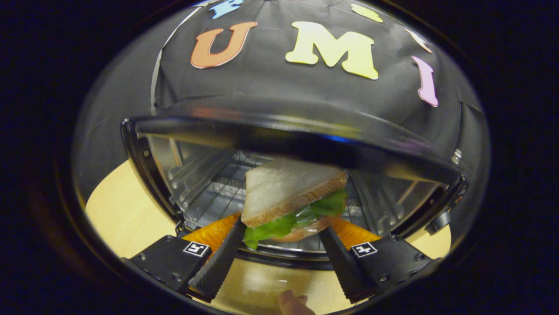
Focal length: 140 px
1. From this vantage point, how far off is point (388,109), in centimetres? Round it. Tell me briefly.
Seen from the camera, point (388,109) lies at a depth of 38 cm.
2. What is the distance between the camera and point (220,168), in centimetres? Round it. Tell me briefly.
The distance from the camera to point (220,168) is 25 cm.
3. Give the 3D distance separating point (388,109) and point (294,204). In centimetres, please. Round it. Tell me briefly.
Between point (388,109) and point (294,204), the distance is 55 cm.
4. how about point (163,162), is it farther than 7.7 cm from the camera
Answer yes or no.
Yes
